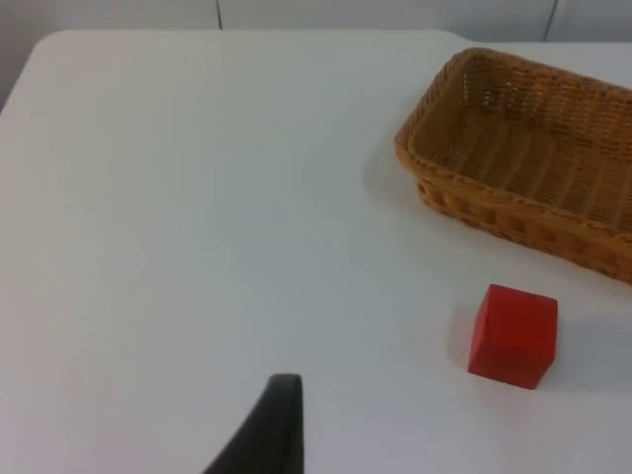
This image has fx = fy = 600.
> how about the point at (8, 434), is it farther than 8.1 in from the camera
yes
> Estimate how far from the lens the basket at pixel (513, 203) is. Reply in plain English.
The distance from the camera to the basket at pixel (513, 203) is 18.3 in.
> If I'm looking through this camera, how far away is the red cube at pixel (512, 334)? Reply in plain English.
The camera sees the red cube at pixel (512, 334) at a depth of 16.2 in.
> How far does the camera sit from the point at (301, 331)? Reply in plain English.
The z-distance from the camera to the point at (301, 331) is 18.3 in.
> Please determine whether the point at (544, 453) is closer to the camera than the point at (249, 261).
yes
> Tell me if the point at (132, 268) is nearer to the camera than 9.7 in.
no
